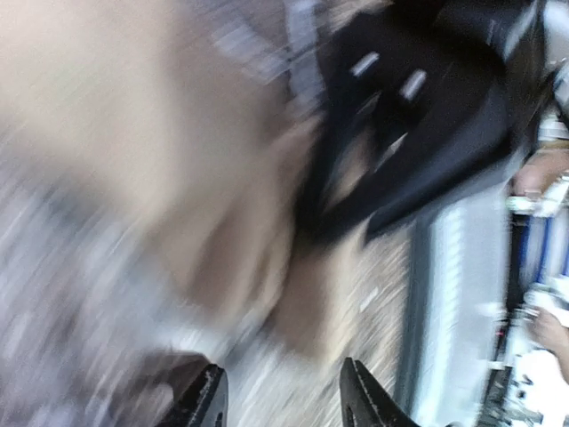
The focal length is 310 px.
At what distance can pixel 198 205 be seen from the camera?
9.4 centimetres

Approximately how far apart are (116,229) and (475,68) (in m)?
0.110

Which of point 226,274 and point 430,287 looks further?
point 430,287

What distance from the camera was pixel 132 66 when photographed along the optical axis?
0.257 feet

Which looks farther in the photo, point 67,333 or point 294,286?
point 294,286

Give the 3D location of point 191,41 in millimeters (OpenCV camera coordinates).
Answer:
(-29, -59, 90)

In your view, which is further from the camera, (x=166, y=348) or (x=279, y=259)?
(x=279, y=259)

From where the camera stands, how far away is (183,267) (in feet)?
0.297

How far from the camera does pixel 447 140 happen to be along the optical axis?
73mm

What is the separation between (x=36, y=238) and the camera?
0.206ft

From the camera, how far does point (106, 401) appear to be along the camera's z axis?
0.071 metres

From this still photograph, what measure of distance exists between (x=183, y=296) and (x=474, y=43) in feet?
0.382

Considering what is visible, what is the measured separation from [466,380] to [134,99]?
457 mm

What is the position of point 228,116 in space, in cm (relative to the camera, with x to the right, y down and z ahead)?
(-1.7, -3.3, 10.0)

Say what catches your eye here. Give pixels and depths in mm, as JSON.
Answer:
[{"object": "tan sock", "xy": [302, 294], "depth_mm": 122}]

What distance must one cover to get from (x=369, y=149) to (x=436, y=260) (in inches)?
5.33

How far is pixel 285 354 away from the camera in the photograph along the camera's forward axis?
0.116 m

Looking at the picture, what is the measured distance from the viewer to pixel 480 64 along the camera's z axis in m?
0.065
